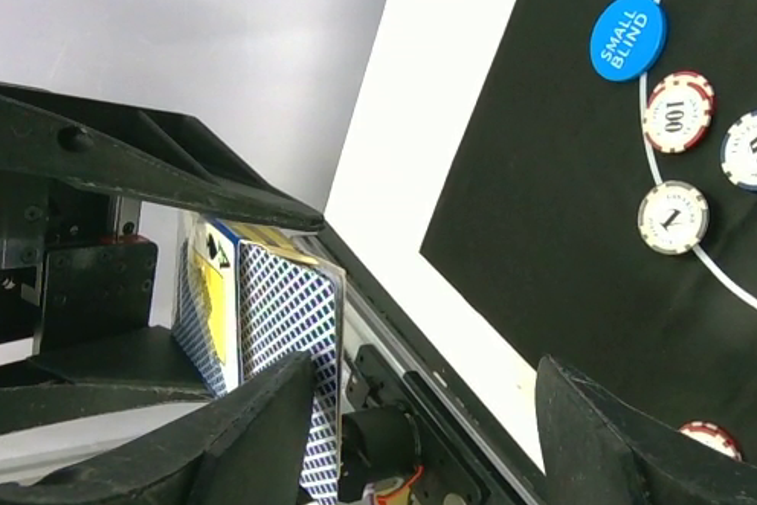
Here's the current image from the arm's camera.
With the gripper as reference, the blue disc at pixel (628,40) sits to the right.
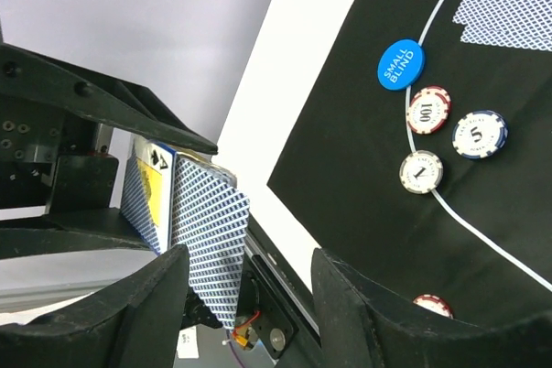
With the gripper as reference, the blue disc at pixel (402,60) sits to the right.
